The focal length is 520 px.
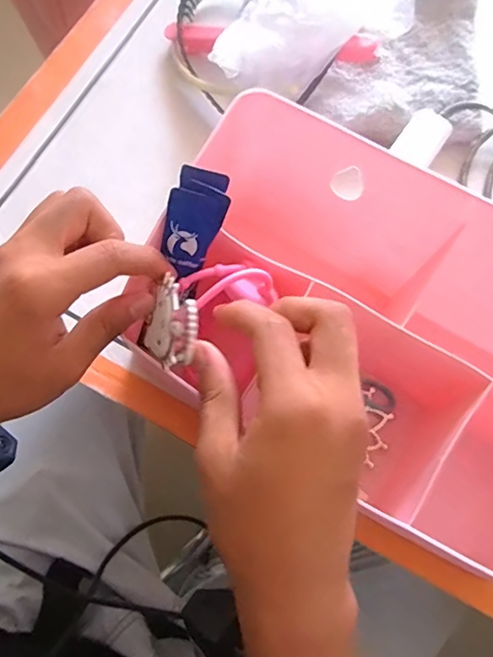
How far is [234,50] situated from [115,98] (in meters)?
0.10

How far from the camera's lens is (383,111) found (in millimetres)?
379

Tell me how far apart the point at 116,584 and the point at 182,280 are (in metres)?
0.32

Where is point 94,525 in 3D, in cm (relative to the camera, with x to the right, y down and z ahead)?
(-14.3, 18.4, 46.8)

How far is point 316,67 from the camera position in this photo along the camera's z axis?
361 mm

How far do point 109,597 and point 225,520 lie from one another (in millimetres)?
285

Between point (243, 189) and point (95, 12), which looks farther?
point (95, 12)

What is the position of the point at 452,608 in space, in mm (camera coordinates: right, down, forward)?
(213, 295, 567)

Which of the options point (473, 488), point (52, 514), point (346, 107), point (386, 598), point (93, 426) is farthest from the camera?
point (386, 598)

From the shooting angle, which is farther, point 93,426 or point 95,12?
point 93,426

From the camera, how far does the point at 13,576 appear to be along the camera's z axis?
1.421 feet

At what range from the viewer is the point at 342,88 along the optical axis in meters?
0.39

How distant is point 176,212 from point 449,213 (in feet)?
0.47

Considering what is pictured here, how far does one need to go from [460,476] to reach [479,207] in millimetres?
167

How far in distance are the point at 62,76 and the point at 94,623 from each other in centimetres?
44.9

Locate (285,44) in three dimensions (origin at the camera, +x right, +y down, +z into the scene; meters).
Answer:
(0.023, -0.181, 0.340)

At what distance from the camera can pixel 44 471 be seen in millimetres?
467

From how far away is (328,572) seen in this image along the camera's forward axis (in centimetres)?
20.7

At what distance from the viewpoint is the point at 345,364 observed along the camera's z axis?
0.733 ft

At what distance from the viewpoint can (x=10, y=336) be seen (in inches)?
8.73

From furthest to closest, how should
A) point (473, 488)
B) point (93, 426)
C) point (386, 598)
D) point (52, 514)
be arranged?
point (386, 598) → point (93, 426) → point (52, 514) → point (473, 488)

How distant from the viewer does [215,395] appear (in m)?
0.23

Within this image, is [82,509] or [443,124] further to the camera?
[82,509]
